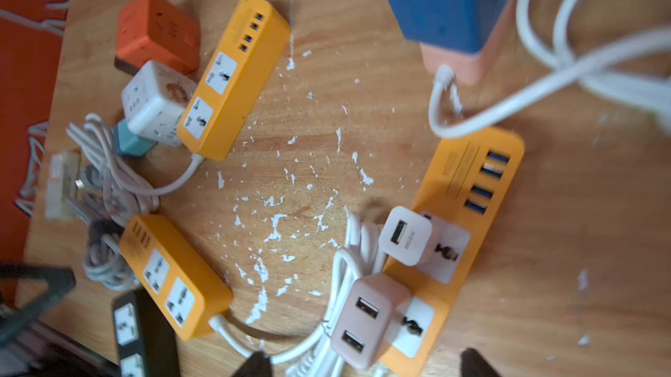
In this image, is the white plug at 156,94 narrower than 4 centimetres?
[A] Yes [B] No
[B]
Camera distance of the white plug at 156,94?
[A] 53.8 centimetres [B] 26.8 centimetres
[B]
